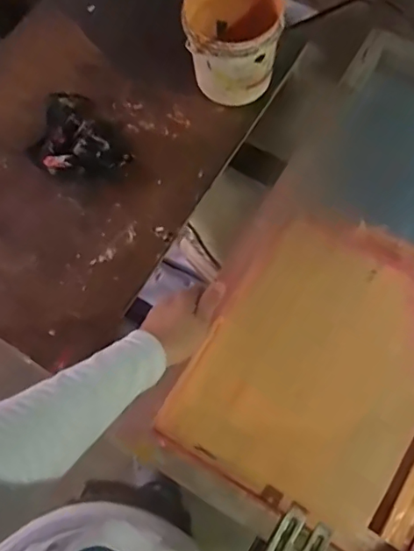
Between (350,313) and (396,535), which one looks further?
(350,313)

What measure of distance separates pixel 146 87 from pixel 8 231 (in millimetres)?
511

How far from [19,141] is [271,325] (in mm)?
442

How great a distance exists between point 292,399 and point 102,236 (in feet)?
1.055

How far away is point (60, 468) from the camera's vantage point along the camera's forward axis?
1.498ft

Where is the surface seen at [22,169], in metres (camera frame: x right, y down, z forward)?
(-0.259, -0.149, 0.731)

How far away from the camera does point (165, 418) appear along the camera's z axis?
611 mm

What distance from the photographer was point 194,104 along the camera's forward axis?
75.9 cm

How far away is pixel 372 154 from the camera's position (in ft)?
2.223

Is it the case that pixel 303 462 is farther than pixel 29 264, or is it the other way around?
pixel 29 264

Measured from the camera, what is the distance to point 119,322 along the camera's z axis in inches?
25.95

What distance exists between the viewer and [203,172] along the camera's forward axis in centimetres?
71.3

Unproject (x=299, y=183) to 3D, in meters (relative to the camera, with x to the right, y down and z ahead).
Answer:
(0.121, -0.120, 0.665)

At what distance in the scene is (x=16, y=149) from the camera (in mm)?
739

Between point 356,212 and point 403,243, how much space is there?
0.072 m

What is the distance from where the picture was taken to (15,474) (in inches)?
16.28

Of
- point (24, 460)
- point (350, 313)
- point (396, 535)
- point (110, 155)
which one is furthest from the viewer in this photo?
point (110, 155)

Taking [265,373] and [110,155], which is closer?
[265,373]

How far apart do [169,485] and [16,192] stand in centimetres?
94.6

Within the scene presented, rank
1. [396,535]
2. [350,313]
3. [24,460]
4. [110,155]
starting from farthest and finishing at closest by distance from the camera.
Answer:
[110,155] > [350,313] > [396,535] > [24,460]

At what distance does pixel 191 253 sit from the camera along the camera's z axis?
50.73 inches

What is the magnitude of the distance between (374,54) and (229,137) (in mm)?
233

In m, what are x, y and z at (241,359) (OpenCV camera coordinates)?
(0.042, 0.102, 0.620)
